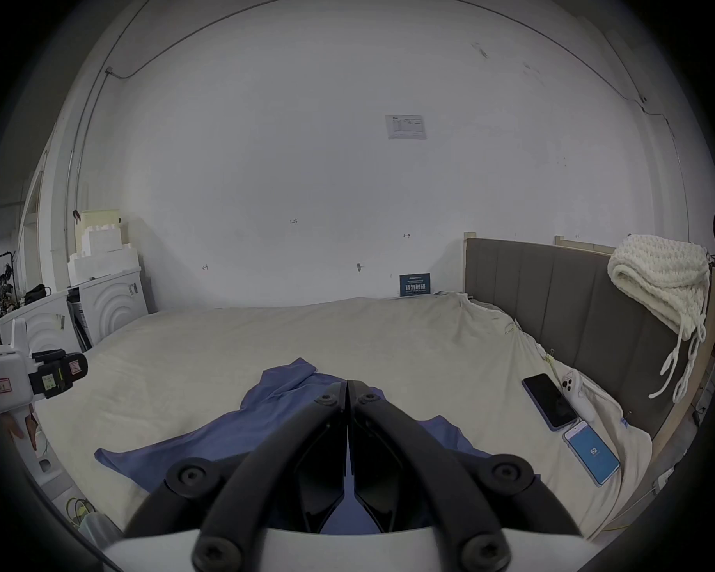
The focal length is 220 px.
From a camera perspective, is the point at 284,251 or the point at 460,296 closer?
the point at 460,296

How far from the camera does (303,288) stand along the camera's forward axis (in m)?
1.230

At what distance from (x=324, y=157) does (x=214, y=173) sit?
70.4 centimetres

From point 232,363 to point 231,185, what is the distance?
1043mm

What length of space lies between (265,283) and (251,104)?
3.758 ft

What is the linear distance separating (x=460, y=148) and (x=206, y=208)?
5.147 feet

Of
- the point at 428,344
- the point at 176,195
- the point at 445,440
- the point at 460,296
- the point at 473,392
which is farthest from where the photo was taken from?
the point at 176,195

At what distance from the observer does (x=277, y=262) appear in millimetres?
1199

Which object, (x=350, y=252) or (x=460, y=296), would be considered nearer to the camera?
(x=460, y=296)

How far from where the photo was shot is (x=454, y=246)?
117.3cm

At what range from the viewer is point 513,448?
25.4 centimetres

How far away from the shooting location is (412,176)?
1095 millimetres

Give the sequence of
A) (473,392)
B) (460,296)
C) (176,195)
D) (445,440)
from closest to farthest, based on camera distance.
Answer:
(445,440), (473,392), (460,296), (176,195)

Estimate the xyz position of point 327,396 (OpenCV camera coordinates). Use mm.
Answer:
(-13, 49, 90)

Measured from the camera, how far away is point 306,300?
1.245 meters

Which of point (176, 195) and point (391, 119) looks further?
point (176, 195)

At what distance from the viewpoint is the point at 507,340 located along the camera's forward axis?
1.875 feet

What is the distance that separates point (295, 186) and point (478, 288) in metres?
1.079

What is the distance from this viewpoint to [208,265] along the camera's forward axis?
120.1cm

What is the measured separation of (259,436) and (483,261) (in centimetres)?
101.9

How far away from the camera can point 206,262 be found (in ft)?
3.925

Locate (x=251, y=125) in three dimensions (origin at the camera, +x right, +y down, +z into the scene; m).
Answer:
(-0.633, -0.974, 1.004)

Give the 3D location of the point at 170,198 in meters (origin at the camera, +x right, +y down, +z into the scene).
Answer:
(-1.288, -0.610, 1.094)
